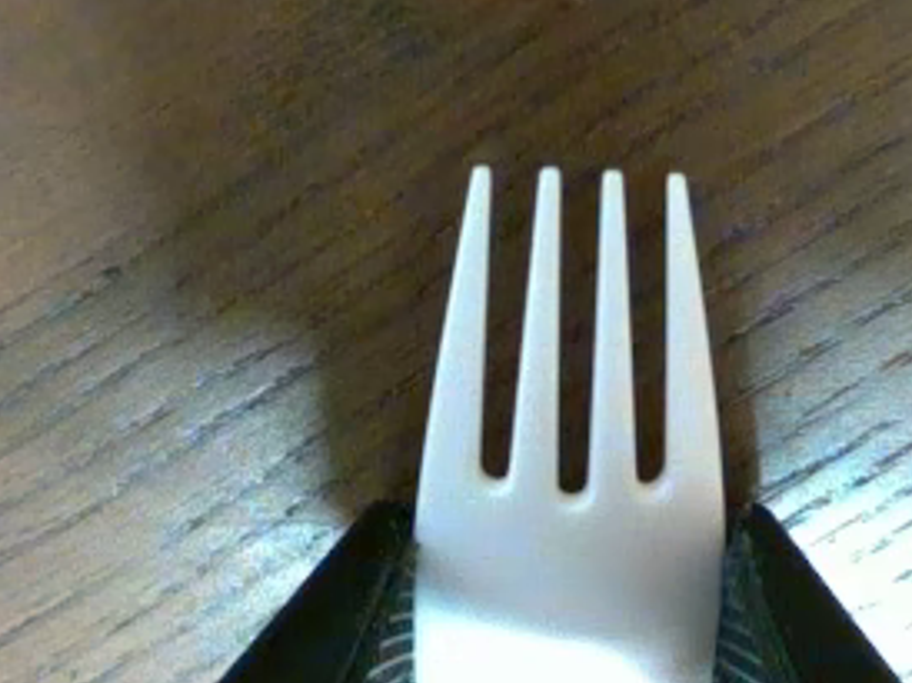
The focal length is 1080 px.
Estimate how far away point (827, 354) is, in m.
0.089
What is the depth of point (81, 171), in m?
0.086
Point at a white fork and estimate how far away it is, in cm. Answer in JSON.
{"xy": [564, 581], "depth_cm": 9.3}
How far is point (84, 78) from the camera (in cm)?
8.4
